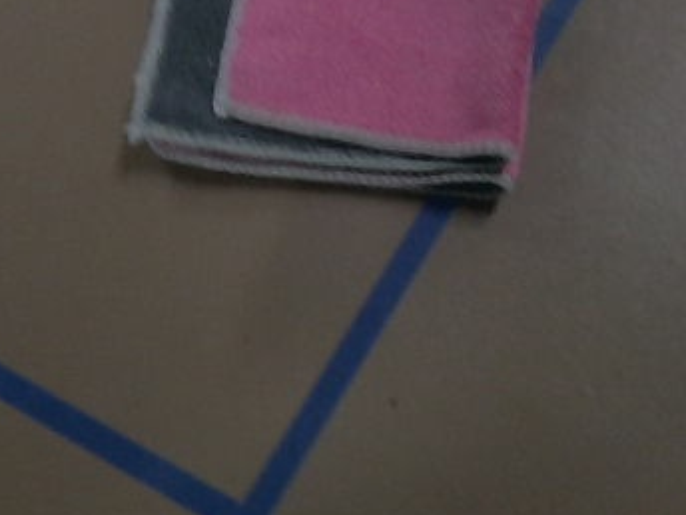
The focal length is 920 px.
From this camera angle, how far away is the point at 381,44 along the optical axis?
31.5cm

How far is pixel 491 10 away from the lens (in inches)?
12.42

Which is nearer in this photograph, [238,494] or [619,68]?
[238,494]

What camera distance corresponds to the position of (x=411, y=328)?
30.3 centimetres

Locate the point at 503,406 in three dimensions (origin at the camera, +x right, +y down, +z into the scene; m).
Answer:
(0.052, 0.048, 0.295)

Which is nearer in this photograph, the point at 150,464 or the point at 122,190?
the point at 150,464

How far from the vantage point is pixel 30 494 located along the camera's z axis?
0.988 feet

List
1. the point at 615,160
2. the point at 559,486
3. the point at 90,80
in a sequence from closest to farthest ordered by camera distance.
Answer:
the point at 559,486
the point at 615,160
the point at 90,80

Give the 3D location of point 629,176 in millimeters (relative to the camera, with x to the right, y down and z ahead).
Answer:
(97, -28, 309)

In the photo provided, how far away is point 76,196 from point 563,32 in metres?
0.18

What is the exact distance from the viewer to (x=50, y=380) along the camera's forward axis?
30.9 centimetres

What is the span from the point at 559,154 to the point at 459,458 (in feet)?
0.35

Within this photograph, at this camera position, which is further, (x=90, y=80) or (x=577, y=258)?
(x=90, y=80)

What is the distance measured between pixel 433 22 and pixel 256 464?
0.16 meters

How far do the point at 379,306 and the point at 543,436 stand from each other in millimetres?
67

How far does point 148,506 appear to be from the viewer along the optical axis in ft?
0.98

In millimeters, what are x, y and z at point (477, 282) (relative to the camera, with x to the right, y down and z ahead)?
(45, 8, 305)

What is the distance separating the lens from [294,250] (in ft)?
1.02

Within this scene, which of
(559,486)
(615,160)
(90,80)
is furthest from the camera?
(90,80)

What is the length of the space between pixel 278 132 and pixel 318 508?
0.406ft

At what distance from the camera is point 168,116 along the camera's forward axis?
31.5cm

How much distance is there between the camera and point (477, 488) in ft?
0.95

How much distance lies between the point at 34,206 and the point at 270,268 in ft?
0.28
